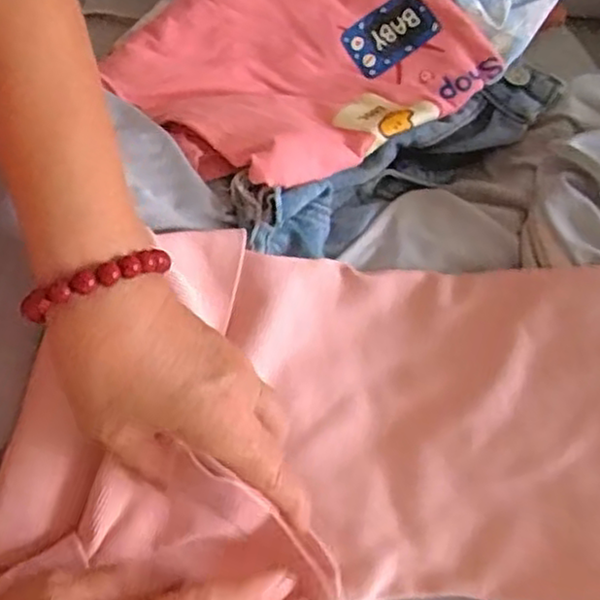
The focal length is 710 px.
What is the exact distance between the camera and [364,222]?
44.4 cm

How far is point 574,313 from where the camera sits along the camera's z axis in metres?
0.42

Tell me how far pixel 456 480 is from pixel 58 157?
262mm

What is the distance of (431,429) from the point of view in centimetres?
41.3

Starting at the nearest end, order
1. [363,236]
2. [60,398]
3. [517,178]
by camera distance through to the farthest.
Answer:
[60,398], [363,236], [517,178]

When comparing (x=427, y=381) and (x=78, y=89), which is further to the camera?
(x=427, y=381)

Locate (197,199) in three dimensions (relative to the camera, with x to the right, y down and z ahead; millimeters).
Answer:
(-59, -58, 405)

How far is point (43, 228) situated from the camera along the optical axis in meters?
0.27

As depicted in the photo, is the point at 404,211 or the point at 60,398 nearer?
the point at 60,398

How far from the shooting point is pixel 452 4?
465 mm

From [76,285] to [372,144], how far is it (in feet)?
0.78

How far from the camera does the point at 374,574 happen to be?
38.3 cm

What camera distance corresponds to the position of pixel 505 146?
1.643ft

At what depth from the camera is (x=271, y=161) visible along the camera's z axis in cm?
40.1

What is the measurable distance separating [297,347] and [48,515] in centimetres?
15.2

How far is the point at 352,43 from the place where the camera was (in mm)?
478

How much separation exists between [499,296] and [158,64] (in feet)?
0.85

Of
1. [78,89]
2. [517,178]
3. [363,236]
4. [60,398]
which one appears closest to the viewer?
[78,89]

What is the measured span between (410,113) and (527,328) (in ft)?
0.50

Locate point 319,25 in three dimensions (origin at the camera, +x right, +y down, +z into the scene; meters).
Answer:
(0.015, -0.189, 0.472)

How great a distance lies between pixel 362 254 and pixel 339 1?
179 millimetres

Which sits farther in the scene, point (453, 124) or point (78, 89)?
point (453, 124)

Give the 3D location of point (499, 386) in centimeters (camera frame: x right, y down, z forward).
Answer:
(10.5, 4.3, 41.7)
